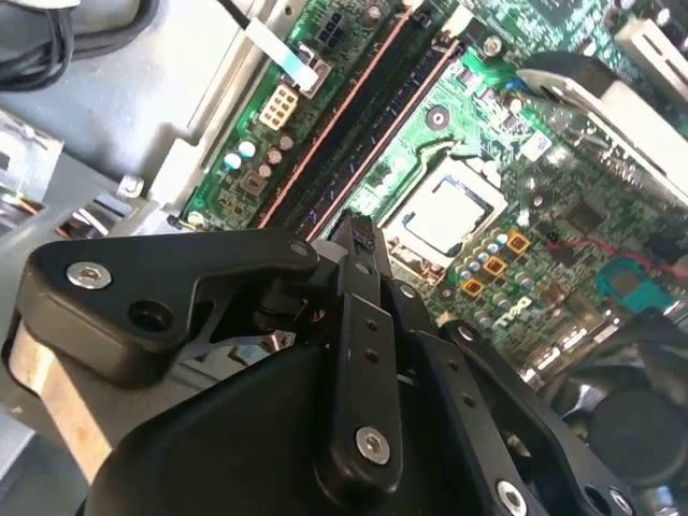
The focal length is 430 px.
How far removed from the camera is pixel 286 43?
0.194 metres

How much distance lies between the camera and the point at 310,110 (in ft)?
0.666

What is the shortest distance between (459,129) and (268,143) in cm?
9.7

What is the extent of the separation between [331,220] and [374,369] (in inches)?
5.66

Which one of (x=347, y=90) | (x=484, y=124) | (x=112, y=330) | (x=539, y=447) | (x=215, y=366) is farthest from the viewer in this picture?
(x=215, y=366)

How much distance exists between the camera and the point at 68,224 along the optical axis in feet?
0.717

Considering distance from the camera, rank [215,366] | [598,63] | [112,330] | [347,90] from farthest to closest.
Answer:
[215,366] > [347,90] > [598,63] > [112,330]

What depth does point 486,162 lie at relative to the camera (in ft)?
0.731

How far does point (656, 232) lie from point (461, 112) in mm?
143

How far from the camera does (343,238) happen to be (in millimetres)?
143

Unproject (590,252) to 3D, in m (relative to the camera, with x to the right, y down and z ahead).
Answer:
(0.149, -0.003, 0.253)

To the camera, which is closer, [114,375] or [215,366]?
[114,375]

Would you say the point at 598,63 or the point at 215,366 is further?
the point at 215,366

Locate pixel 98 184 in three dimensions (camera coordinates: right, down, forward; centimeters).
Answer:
(-12.8, -3.8, 22.0)

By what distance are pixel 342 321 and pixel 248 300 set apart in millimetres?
27

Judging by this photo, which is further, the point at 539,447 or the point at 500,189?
the point at 500,189

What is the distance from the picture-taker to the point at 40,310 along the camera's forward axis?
0.210 feet

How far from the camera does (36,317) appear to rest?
0.212 feet

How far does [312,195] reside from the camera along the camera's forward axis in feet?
0.730

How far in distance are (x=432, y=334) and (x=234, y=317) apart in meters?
0.051

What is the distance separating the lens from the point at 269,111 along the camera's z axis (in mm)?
198

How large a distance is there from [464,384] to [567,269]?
0.206 m

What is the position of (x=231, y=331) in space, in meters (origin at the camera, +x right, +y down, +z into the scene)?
(-0.027, 0.018, 0.103)
